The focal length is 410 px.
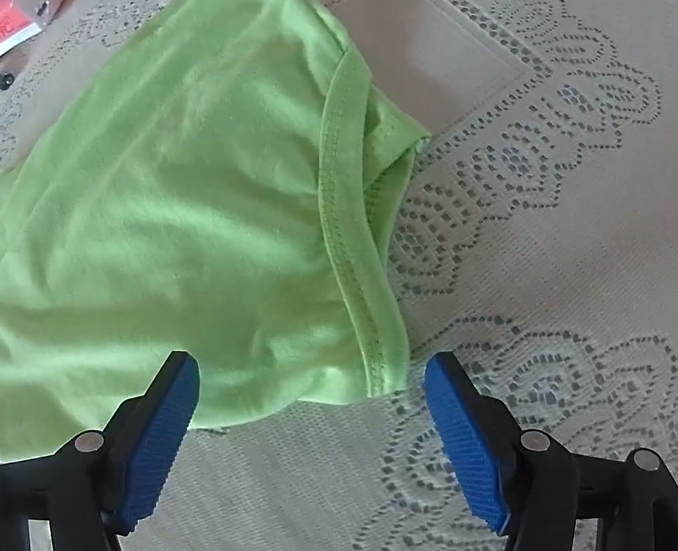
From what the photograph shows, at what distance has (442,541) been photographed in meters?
0.116

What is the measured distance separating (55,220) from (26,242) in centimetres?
2.4

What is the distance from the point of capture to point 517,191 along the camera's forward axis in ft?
0.427

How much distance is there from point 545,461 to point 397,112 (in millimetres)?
121

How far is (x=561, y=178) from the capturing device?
0.127m

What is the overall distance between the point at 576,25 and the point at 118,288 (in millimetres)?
222

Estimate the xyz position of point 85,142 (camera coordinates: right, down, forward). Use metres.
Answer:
(-0.124, -0.064, 0.168)

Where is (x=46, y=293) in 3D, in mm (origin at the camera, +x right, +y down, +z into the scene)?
(-136, 11, 159)

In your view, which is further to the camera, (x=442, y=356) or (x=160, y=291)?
(x=160, y=291)

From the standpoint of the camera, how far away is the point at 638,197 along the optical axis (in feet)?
0.386

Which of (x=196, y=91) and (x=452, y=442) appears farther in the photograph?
(x=196, y=91)

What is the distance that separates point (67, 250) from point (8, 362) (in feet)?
0.247

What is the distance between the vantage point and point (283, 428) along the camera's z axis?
0.448ft

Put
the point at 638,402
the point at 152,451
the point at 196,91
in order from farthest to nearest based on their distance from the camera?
the point at 196,91 > the point at 638,402 > the point at 152,451

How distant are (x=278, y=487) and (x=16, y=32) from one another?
1.271ft

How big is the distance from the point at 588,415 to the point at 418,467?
0.059 metres

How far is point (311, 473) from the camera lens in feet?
0.431

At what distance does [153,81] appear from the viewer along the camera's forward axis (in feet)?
0.536

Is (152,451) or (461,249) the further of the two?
(461,249)

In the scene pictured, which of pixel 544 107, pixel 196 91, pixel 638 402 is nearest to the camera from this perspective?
pixel 638 402

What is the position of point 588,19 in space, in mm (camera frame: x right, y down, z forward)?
(112, -108, 131)

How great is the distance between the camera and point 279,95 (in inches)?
5.66

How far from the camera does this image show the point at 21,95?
0.227m
